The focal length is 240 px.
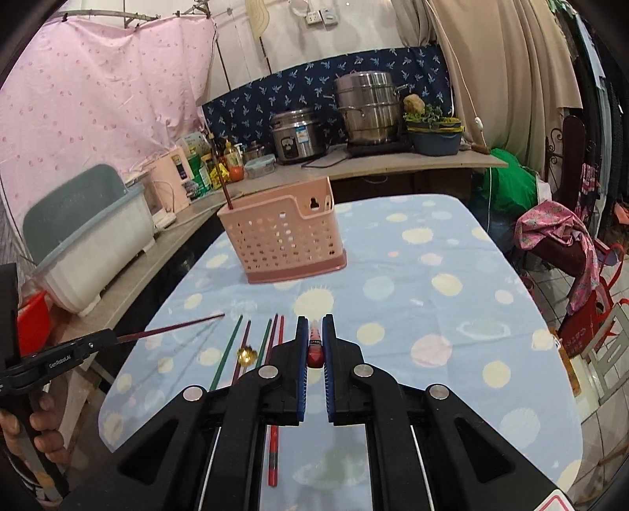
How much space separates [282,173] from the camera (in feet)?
3.281

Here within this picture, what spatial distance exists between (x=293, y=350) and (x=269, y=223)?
0.994ft

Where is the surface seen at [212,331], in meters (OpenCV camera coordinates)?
(-0.168, 0.110, 0.362)

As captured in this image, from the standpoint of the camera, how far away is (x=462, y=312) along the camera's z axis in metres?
0.270

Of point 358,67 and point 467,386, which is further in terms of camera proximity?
point 358,67

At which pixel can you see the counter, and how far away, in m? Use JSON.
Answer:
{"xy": [393, 163], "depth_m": 0.782}

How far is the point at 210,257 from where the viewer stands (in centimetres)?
58.7

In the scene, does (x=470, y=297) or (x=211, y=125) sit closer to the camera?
(x=470, y=297)

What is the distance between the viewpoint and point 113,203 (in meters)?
0.437

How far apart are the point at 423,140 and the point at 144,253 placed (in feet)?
3.372

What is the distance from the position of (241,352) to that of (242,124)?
140.2cm

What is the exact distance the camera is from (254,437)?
0.046 m

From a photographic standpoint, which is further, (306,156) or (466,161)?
(306,156)

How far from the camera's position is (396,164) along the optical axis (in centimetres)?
77.2

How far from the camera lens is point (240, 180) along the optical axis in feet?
3.619

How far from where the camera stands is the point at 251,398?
6.0 centimetres

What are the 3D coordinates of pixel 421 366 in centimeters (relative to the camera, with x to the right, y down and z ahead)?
(11.5, 11.2, 23.2)

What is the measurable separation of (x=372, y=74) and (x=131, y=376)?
117.1cm
